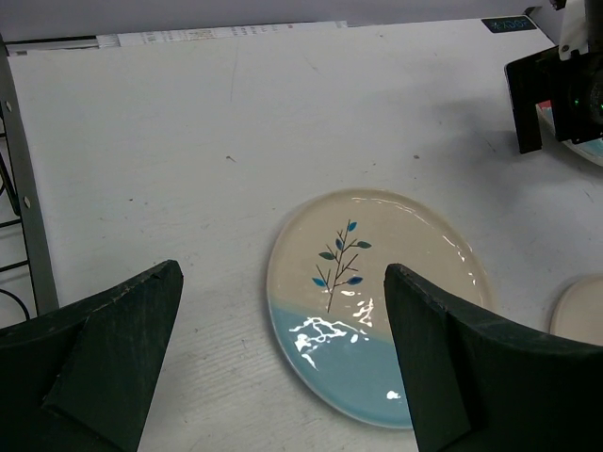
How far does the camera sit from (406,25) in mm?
531

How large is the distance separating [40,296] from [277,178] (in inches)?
8.41

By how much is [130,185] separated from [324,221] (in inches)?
6.85

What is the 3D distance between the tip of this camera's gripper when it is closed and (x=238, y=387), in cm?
15.7

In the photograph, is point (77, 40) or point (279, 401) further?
point (77, 40)

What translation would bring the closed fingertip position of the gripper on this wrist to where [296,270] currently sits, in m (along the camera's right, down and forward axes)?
(0.007, 0.018, 0.161)

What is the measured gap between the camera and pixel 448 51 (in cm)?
52.3

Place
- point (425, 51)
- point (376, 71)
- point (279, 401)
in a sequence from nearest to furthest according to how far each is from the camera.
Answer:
point (279, 401) < point (376, 71) < point (425, 51)

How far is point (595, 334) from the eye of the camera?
1.141ft

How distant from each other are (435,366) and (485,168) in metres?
0.398

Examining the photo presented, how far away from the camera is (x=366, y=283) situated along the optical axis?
32.0cm

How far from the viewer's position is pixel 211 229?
0.319 metres

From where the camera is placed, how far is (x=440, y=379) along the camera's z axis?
0.091 metres

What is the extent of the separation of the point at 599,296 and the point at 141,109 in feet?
1.619

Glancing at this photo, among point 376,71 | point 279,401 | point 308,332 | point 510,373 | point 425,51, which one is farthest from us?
point 425,51

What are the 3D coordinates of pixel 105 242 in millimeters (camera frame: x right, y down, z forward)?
(-151, 10, 294)

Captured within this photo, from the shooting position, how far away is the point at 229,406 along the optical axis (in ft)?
0.855

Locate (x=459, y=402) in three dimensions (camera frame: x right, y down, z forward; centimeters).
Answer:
(3.6, 3.8, 8.1)

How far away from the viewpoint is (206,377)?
26.6cm

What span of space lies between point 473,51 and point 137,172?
0.501m

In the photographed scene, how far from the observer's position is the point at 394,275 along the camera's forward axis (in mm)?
135

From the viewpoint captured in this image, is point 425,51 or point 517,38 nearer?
point 425,51

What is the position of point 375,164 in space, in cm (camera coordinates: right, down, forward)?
(8.6, -6.9, 39.4)

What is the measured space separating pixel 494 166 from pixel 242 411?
0.382 meters

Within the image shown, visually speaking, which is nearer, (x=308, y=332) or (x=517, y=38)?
(x=308, y=332)

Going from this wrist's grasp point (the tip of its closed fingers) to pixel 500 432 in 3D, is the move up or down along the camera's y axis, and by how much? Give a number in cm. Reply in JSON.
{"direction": "down", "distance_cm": 2.1}

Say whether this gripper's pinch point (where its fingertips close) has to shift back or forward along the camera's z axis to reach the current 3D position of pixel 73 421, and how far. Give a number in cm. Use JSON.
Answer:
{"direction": "back", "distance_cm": 6.9}
